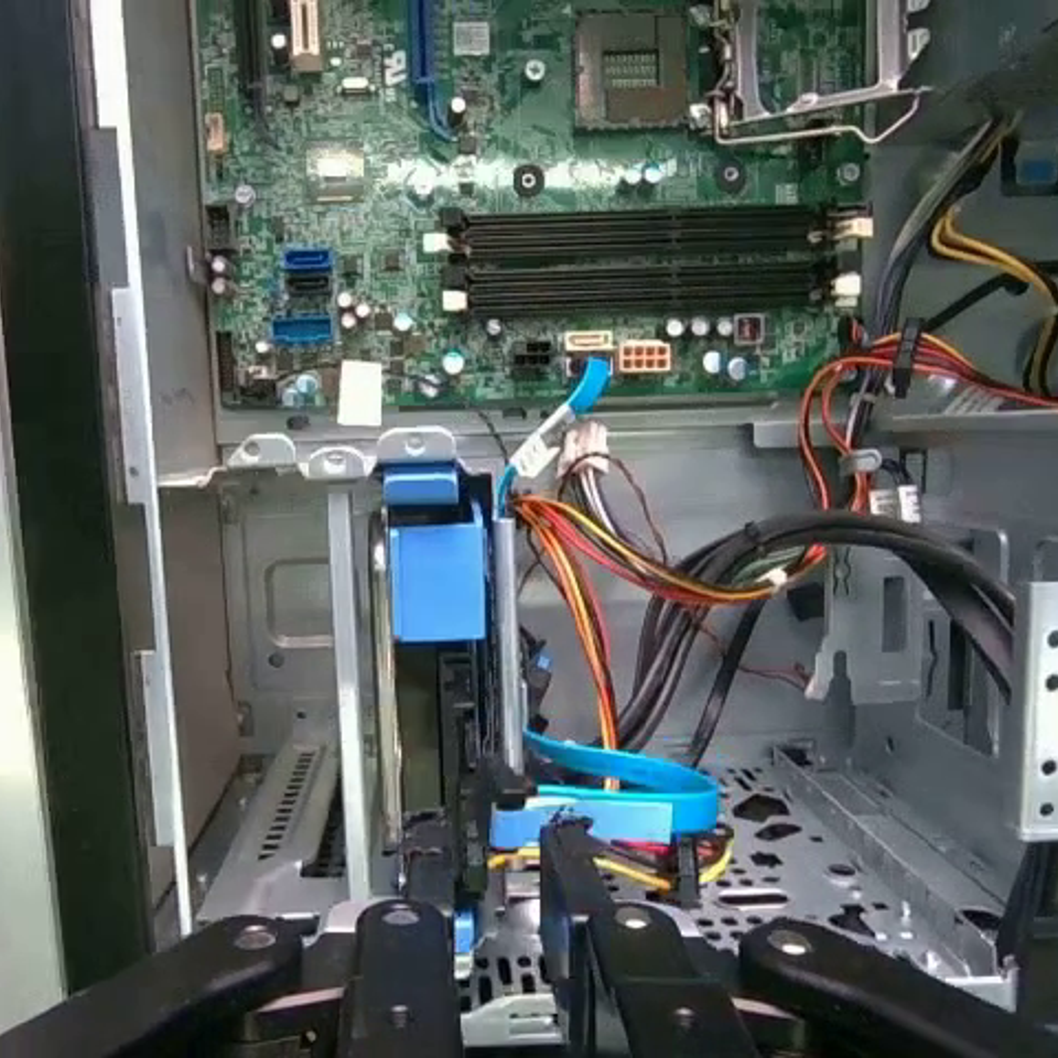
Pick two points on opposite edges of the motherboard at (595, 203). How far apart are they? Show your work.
Actual size ≈ 24.7 cm
Endpoints: (206, 203), (860, 203)
Size in the image = 860 - 206 = 654 px
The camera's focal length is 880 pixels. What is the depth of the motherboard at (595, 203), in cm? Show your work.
Distance from the camera = focal length · actual size / size in the image = 880 · 24.7 / 654 = 33.2 cm
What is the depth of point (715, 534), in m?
0.358
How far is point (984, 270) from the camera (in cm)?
34.3
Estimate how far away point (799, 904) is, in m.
0.257
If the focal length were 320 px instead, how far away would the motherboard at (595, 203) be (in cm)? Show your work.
Distance from the camera = focal length · actual size / size in the image = 320 · 24.7 / 654 = 12.1 cm
